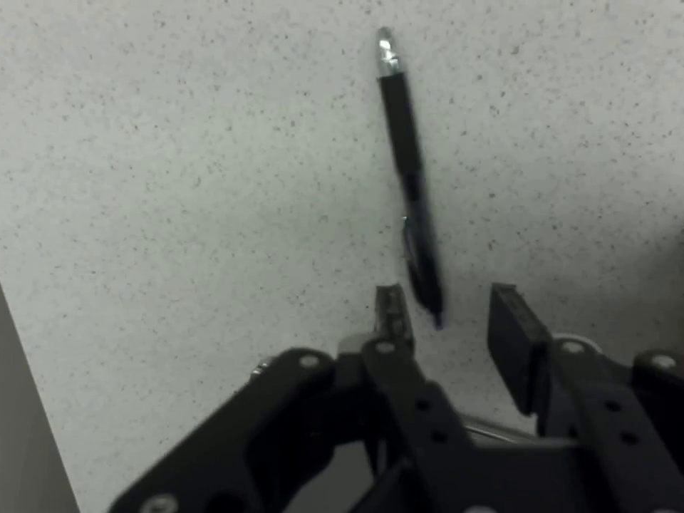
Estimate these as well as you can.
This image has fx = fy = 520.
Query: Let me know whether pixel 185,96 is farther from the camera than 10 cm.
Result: Yes.
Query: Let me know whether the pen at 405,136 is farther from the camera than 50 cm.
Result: No.
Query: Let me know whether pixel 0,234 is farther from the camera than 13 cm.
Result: Yes.
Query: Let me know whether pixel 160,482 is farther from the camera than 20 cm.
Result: No.
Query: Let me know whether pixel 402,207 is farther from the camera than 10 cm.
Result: Yes.
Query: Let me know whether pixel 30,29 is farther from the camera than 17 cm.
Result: Yes.
